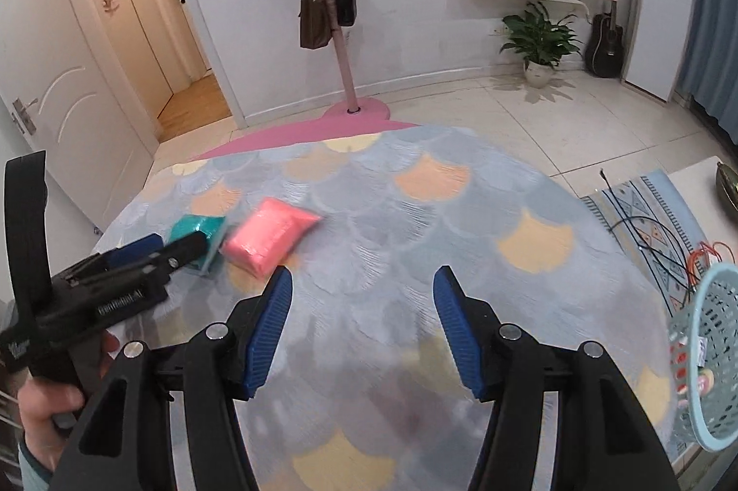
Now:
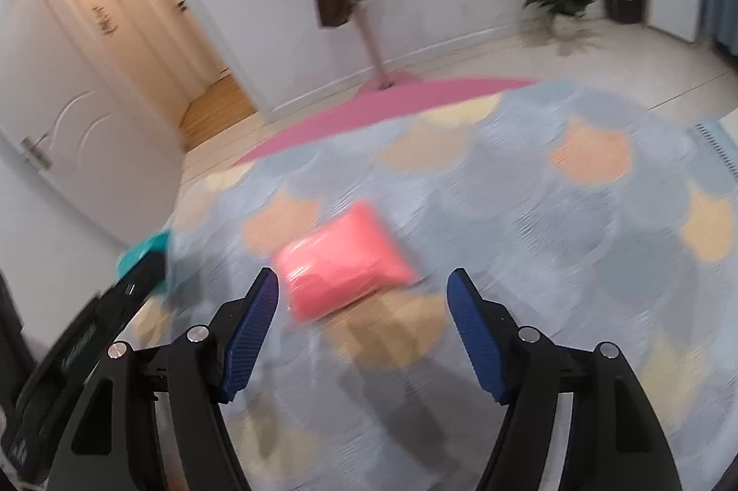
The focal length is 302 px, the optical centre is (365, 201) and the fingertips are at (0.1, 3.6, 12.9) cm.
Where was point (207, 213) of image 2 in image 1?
[168, 190]
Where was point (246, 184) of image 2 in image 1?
[200, 174]
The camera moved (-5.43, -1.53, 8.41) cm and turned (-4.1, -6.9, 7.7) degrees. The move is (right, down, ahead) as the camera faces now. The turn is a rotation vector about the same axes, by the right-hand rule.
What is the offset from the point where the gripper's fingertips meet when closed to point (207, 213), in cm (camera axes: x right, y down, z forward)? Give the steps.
Match in image 1: (168, 190)
Lens distortion: too large to triangulate
Depth ≈ 22.3 cm
Right of the camera ≈ -13.0 cm
Down from the camera ≈ 1.0 cm
Offset = (right, down, depth) − fingertips = (-13.0, 1.0, 22.3) − (0.1, 3.6, 12.9) = (-13.1, -2.6, 9.4) cm
Between the fingers? no
